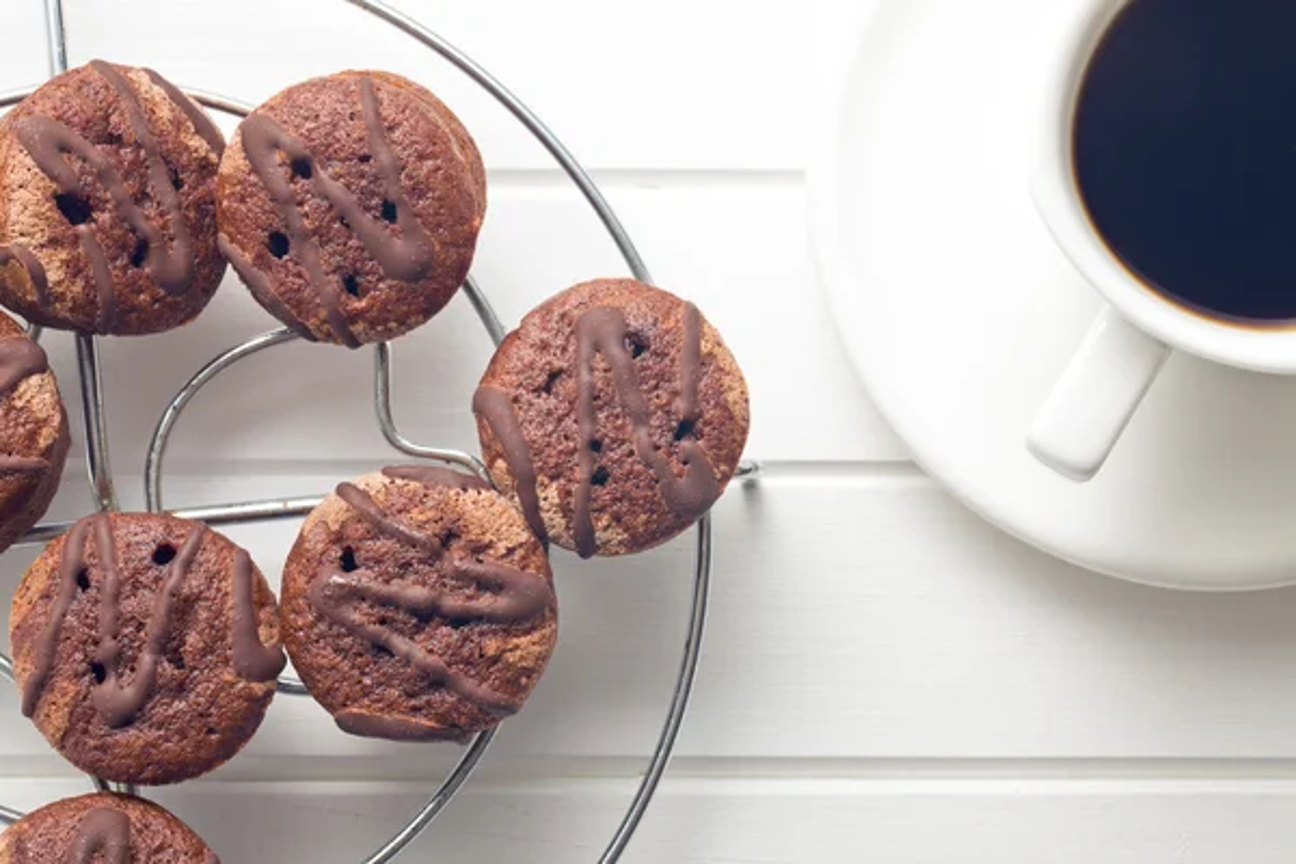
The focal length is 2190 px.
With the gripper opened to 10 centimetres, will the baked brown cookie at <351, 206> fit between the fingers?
yes

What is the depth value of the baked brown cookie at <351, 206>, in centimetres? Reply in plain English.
The z-distance from the camera to the baked brown cookie at <351, 206> is 37.3 centimetres.

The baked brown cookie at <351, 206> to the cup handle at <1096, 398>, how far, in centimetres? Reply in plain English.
A string stretched from the baked brown cookie at <351, 206> to the cup handle at <1096, 398> would measure 12.9 centimetres.

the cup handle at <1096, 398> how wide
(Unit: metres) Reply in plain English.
The cup handle at <1096, 398> is roughly 0.013 metres across.

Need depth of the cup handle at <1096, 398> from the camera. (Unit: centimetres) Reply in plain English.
Measured from the camera, the cup handle at <1096, 398> is 35.2 centimetres away.

